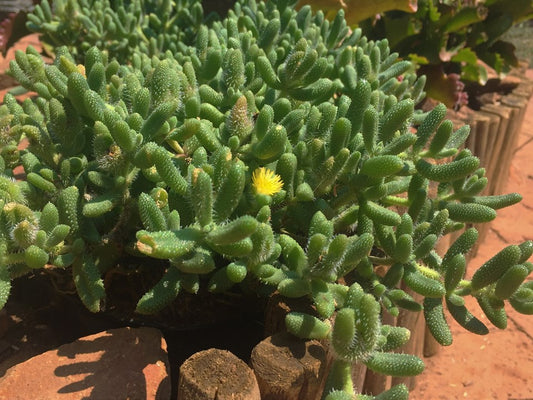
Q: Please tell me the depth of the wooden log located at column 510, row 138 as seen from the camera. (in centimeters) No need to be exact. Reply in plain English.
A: In this image, the depth of the wooden log located at column 510, row 138 is roughly 108 centimeters.
